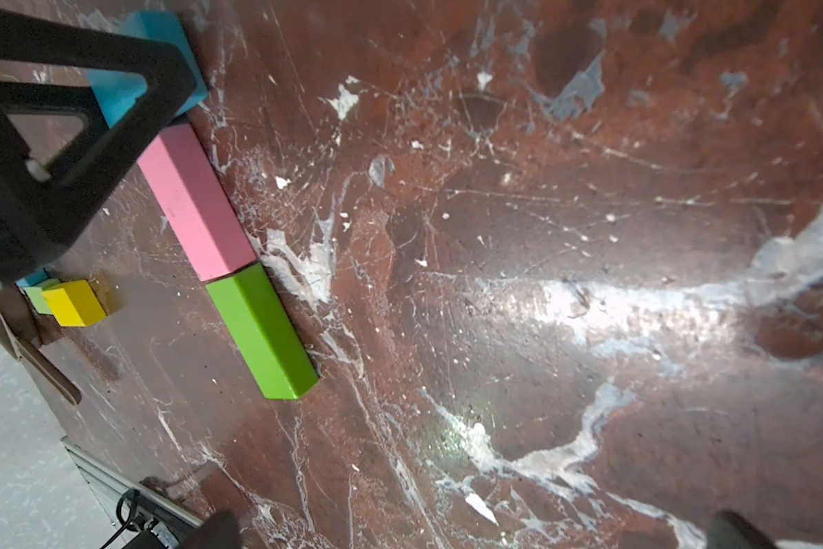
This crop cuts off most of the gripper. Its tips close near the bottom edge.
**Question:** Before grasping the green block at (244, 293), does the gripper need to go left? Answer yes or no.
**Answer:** Yes

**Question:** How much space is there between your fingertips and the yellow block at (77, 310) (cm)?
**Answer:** 37.8 cm

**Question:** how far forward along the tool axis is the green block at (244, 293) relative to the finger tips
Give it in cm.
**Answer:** 11.4 cm

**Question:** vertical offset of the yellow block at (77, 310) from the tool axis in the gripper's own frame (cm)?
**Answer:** 9.3 cm down

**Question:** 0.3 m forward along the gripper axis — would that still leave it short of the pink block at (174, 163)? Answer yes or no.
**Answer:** No

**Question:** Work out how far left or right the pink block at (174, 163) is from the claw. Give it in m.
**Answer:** 0.123 m left

